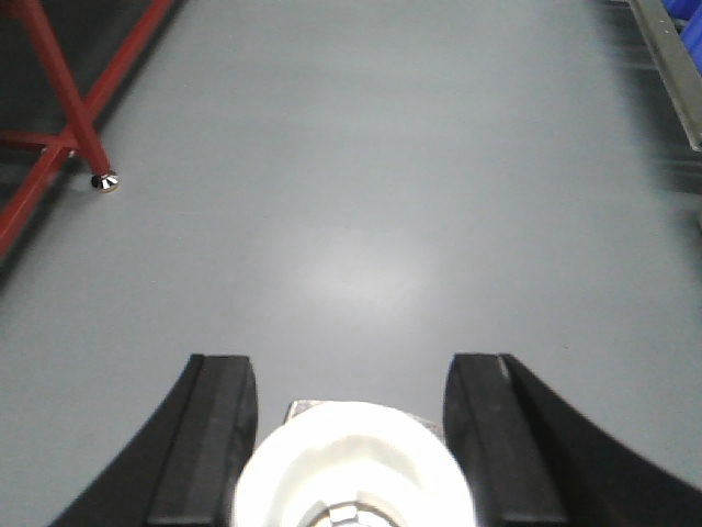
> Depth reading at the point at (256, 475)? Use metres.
0.10m
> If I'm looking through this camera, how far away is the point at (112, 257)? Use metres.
1.45m
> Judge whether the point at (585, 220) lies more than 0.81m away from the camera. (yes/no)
yes
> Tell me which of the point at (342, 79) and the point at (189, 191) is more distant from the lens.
the point at (342, 79)
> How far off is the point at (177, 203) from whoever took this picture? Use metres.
1.59m
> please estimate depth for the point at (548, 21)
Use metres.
2.27m
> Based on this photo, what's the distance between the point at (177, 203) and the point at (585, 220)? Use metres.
1.19m
